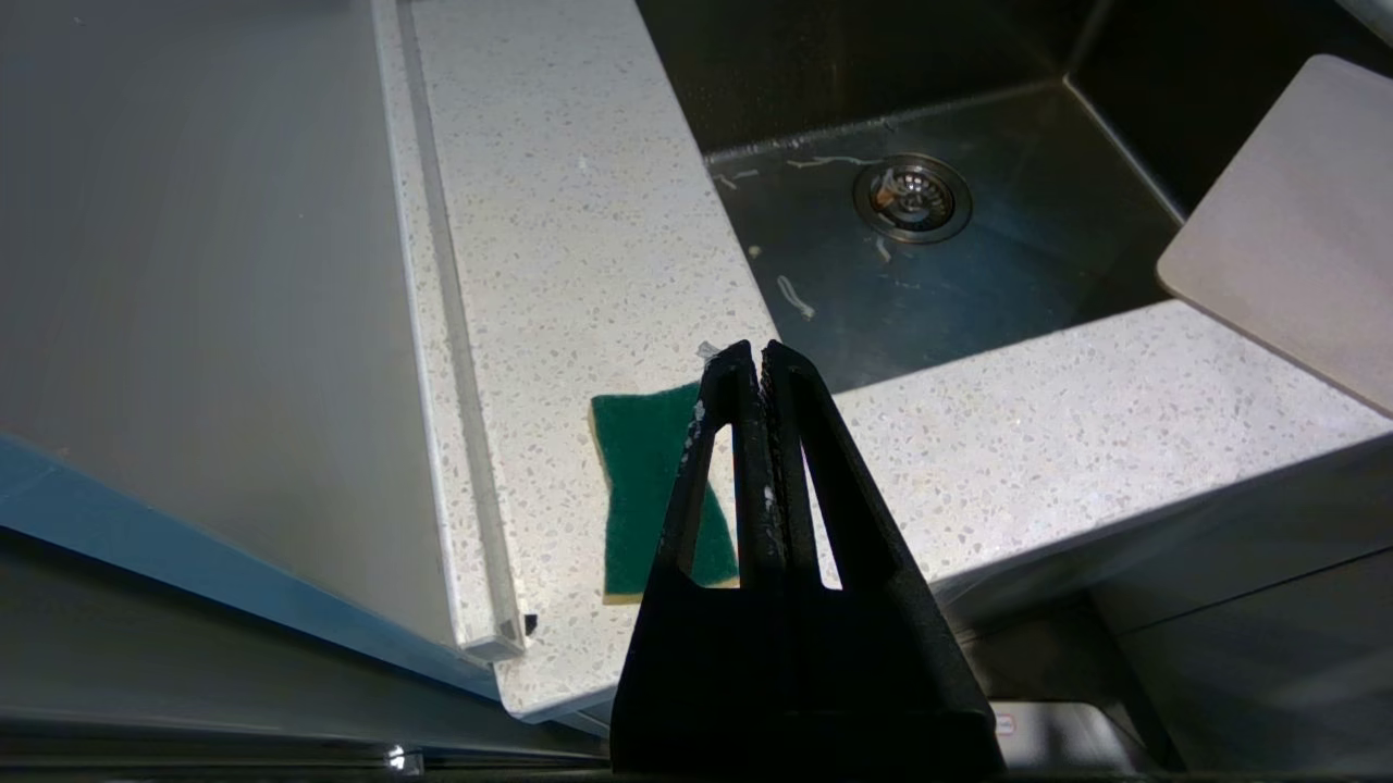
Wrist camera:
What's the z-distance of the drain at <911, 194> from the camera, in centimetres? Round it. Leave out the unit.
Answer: 72
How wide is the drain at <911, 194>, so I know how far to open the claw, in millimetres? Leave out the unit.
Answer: 118
